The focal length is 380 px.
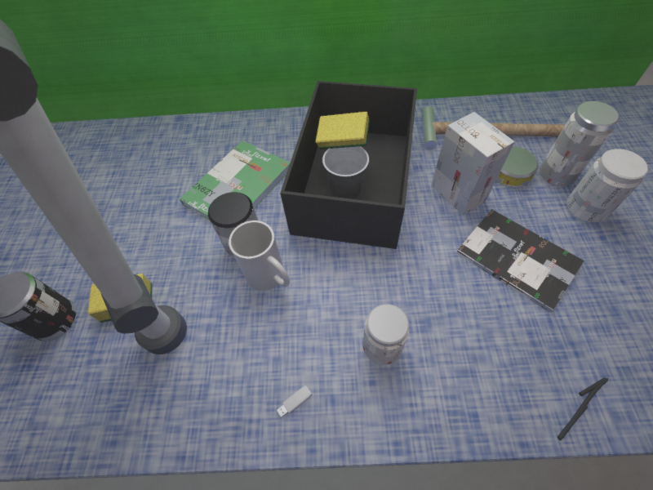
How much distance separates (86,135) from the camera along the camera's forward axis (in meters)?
0.891

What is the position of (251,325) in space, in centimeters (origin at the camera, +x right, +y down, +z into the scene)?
(-12.2, 13.2, 61.6)

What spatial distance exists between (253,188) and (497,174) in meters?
0.455

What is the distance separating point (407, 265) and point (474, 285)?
11.5 cm

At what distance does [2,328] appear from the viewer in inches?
24.96

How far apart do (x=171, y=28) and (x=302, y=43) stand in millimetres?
285

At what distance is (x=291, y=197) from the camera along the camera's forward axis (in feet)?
2.004

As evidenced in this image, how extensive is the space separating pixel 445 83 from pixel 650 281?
619 millimetres

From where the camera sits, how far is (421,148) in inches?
32.07

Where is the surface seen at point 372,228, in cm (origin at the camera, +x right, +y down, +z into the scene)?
(7.9, -2.9, 64.0)

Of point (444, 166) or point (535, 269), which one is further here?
point (444, 166)

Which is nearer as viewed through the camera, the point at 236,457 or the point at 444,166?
the point at 236,457

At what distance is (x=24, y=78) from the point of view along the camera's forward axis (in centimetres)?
25.3

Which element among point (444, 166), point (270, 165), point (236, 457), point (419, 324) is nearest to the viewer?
point (236, 457)

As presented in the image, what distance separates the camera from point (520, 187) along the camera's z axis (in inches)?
29.27

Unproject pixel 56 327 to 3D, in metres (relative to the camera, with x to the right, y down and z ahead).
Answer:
(-0.431, 0.131, 0.600)

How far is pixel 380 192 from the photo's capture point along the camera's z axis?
0.750 meters

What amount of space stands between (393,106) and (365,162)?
0.163 metres

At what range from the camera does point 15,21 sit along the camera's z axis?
31.23 inches

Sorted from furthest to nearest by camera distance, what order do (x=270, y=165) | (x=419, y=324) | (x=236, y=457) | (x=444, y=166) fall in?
(x=270, y=165) → (x=444, y=166) → (x=419, y=324) → (x=236, y=457)

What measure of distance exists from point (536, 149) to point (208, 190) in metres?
0.690

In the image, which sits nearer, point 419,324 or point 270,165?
point 419,324

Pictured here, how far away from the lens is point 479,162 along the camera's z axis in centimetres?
60.7
